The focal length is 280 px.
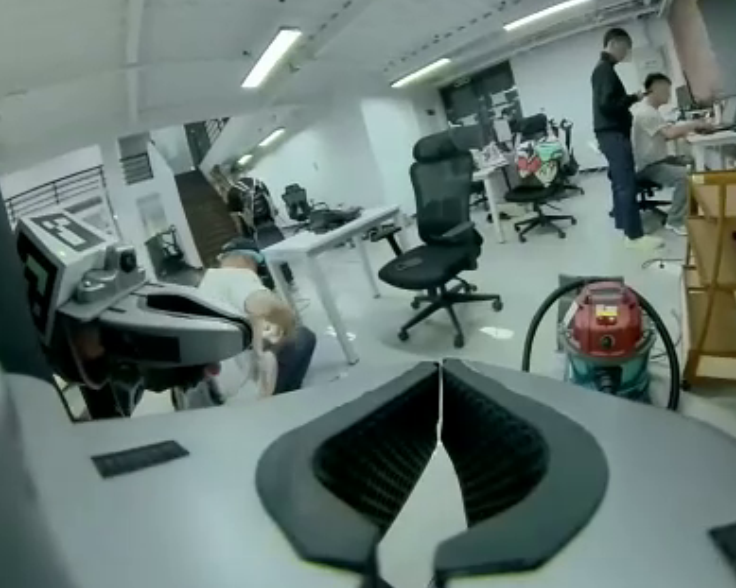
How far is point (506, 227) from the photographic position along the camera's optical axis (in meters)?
2.978

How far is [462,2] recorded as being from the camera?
2.226 meters

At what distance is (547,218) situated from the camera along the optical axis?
240.9 cm

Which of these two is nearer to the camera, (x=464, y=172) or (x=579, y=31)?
(x=464, y=172)

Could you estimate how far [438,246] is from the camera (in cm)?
180.0

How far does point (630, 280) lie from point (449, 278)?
1166 millimetres

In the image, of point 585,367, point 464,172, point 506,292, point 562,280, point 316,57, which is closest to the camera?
point 585,367

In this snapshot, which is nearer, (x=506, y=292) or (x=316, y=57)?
(x=506, y=292)

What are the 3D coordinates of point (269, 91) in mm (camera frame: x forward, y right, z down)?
(3765, -1695, -2990)

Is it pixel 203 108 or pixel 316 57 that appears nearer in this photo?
pixel 316 57

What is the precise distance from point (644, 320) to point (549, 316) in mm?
784

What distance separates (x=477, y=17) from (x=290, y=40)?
2.820 m

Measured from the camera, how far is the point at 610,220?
2071 mm

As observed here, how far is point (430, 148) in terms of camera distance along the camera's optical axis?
162.7cm

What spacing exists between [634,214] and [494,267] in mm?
1200

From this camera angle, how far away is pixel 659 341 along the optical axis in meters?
0.896

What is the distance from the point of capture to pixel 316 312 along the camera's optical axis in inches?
107.35

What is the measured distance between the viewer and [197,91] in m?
3.122

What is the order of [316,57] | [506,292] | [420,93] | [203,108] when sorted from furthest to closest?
[420,93] → [203,108] → [316,57] → [506,292]

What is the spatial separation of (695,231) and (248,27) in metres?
3.924

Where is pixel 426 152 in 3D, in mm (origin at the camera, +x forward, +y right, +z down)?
(1658, 353, -906)

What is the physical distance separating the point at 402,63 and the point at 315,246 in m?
4.408

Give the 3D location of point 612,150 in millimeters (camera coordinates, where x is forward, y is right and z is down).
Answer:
(1378, 1721, -961)
